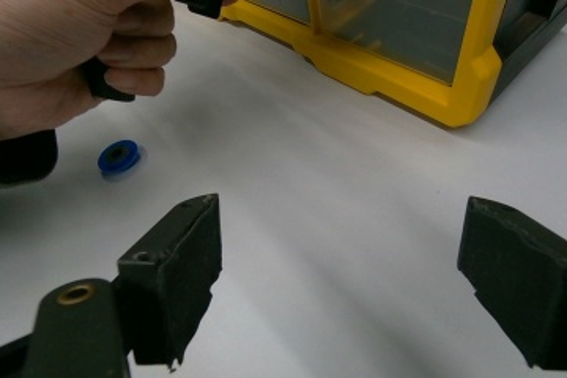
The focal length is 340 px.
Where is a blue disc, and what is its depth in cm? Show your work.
Position in the image: (120, 156)
Edge pixels: (100, 166), (138, 147)
Apparent size = √((138 - 100)² + (166 - 147)²) = 42 px
Physical size ≈ 2.9 cm
Depth = focal length × physical size / apparent size = 340 × 2.9 / 42 = 23.5 cm
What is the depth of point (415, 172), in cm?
20.1
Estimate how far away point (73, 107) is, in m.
0.186
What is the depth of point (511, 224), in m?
0.080
